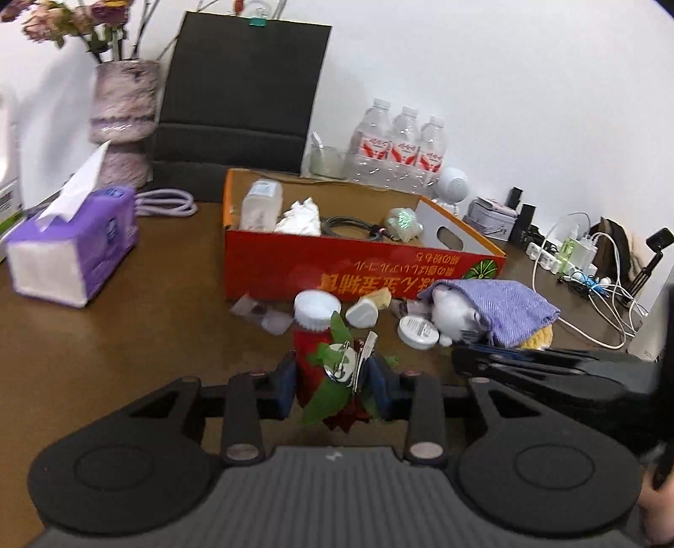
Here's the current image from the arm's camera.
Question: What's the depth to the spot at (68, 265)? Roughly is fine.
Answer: 19 cm.

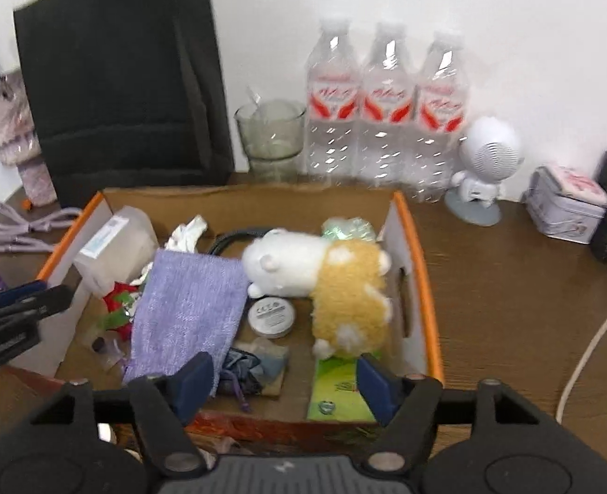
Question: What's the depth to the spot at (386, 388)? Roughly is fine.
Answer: 9 cm.

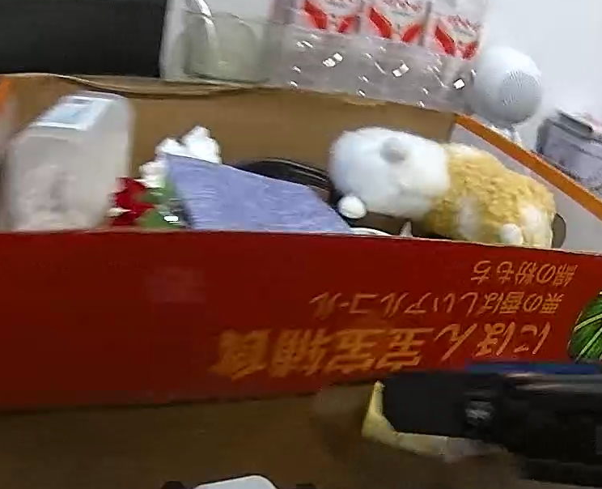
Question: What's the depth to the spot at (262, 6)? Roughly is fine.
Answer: 52 cm.

